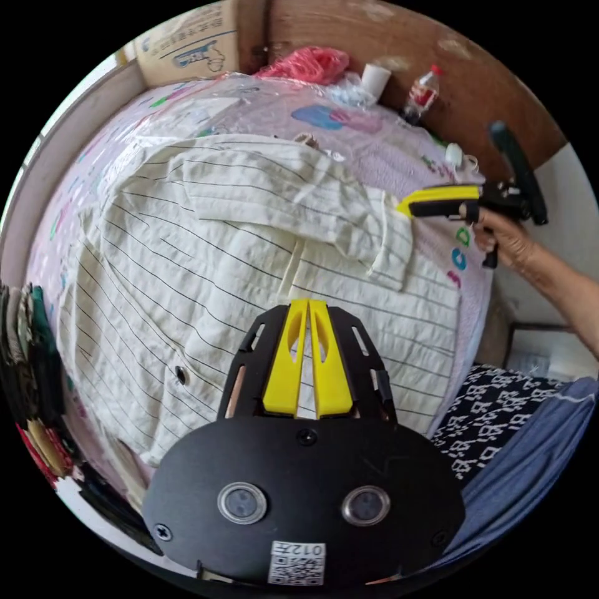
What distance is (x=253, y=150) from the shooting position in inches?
7.34

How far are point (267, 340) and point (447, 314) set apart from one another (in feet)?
0.816

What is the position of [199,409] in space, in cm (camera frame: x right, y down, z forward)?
(-12.9, 13.1, 17.0)

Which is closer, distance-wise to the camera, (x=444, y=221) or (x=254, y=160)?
(x=254, y=160)

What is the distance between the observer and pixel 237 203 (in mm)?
179

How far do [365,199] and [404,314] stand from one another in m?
0.169

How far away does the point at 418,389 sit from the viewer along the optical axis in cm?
18.6

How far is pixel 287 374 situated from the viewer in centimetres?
7.4

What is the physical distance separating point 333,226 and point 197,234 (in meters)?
0.173

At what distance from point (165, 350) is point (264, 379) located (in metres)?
0.190

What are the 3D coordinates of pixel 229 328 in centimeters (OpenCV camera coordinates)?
(-8.0, 2.6, 17.8)

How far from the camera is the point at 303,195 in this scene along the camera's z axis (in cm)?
18.9

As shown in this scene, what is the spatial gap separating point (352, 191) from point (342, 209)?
5.0cm

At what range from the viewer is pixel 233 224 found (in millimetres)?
182

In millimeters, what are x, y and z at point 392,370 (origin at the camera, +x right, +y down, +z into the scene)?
(109, 81, 188)

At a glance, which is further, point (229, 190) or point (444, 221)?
point (444, 221)

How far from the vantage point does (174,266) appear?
7.35 inches

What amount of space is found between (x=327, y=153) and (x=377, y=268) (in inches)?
8.87

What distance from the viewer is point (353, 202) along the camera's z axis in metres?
0.209

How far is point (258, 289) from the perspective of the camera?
18.2cm
